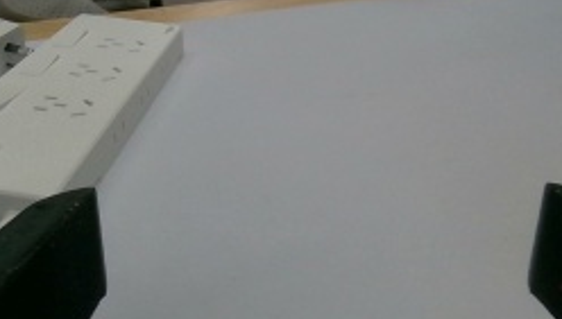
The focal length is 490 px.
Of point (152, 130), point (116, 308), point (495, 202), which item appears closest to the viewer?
point (116, 308)

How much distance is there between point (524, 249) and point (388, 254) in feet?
0.24

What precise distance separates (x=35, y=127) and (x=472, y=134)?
0.907 feet

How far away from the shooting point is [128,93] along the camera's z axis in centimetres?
30.2

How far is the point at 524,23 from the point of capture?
1.723 ft

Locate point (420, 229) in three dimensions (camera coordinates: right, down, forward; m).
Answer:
(0.074, 0.038, 0.262)

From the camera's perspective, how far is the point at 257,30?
1.502 feet

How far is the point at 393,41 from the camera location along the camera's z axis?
0.46 metres

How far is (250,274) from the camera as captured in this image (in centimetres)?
22.8

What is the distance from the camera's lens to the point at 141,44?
35.9 cm

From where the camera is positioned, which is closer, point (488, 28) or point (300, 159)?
point (300, 159)

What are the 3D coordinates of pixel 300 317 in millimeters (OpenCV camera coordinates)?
(8, 69, 211)

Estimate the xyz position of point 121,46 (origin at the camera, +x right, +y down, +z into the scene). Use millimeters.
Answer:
(-115, -81, 353)

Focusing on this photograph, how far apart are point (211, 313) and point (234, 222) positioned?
5.7 centimetres

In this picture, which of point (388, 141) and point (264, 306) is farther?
point (388, 141)

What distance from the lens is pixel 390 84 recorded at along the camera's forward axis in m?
0.39

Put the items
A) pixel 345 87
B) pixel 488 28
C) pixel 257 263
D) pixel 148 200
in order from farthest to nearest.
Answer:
pixel 488 28
pixel 345 87
pixel 148 200
pixel 257 263

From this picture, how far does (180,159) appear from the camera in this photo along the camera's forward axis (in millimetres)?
295

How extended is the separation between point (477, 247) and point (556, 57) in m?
0.29

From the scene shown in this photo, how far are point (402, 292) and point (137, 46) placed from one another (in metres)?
0.25

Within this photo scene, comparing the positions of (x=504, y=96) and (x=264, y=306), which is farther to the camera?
(x=504, y=96)

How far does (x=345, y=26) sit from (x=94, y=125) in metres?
0.29

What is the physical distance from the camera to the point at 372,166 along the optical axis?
0.30m
